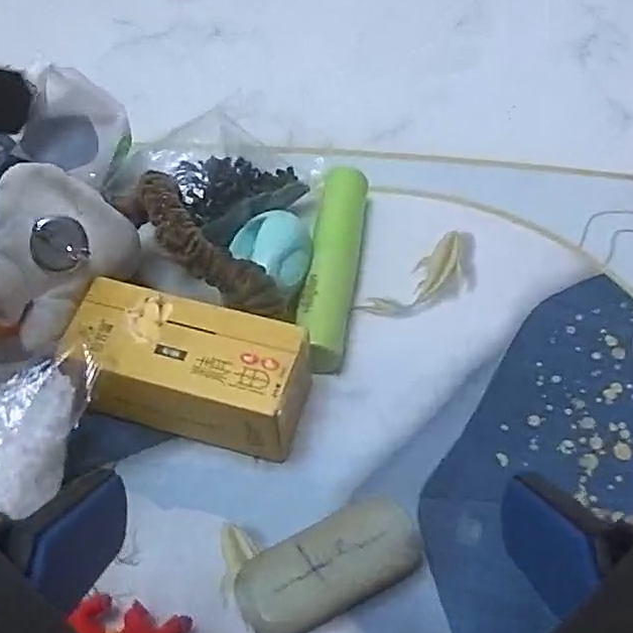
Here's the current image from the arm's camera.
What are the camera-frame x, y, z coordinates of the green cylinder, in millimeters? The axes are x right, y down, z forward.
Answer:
(7, -14, 250)
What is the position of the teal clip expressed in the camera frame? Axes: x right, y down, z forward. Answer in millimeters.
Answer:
(-15, -20, 241)
